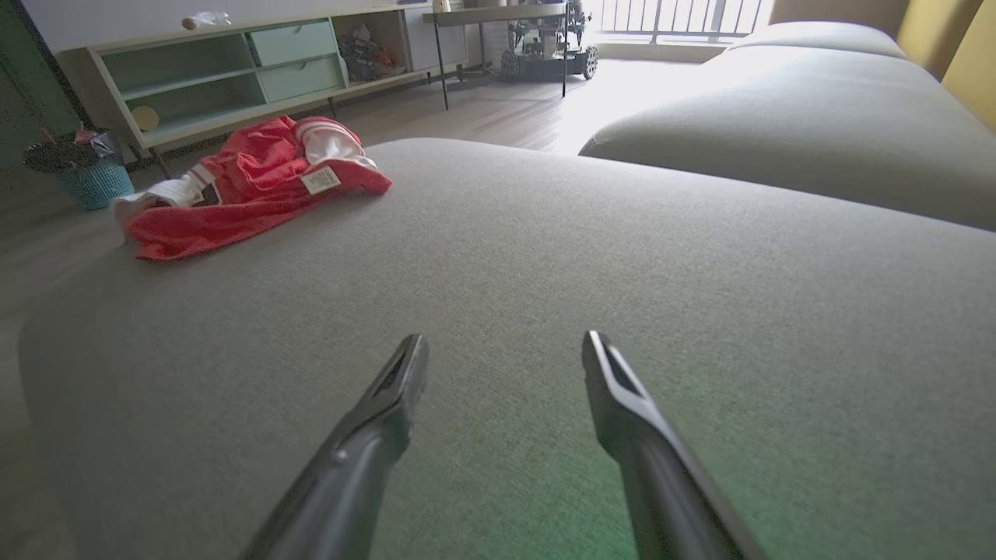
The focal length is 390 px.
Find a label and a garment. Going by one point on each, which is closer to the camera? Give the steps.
Label: pixel (320, 180), depth ≈ 32.3 cm
Garment: pixel (285, 164), depth ≈ 35.8 cm
Comparison: 32.3 < 35.8
Closer: label
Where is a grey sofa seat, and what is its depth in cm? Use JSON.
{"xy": [794, 306], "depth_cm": 19.1}
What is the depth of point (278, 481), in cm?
15.9
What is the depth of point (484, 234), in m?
0.273
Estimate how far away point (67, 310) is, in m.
0.283
